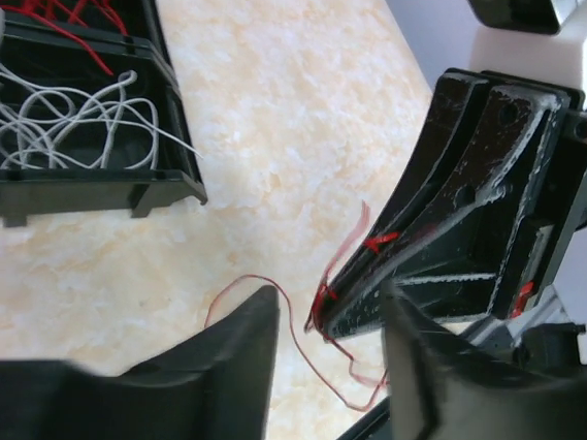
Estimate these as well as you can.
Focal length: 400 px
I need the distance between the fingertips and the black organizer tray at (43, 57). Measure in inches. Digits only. 12.0
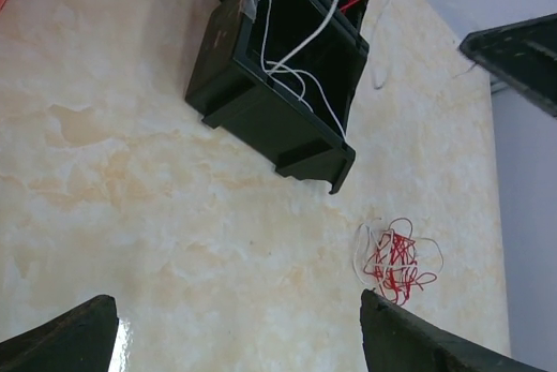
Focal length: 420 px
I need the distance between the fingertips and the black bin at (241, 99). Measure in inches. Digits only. 8.3
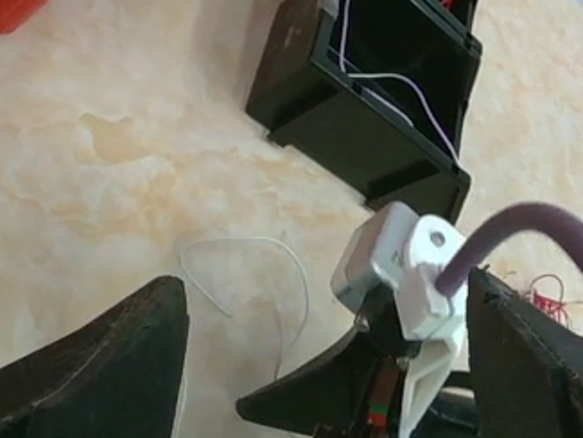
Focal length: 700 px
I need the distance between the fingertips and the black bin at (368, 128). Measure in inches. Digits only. 11.2
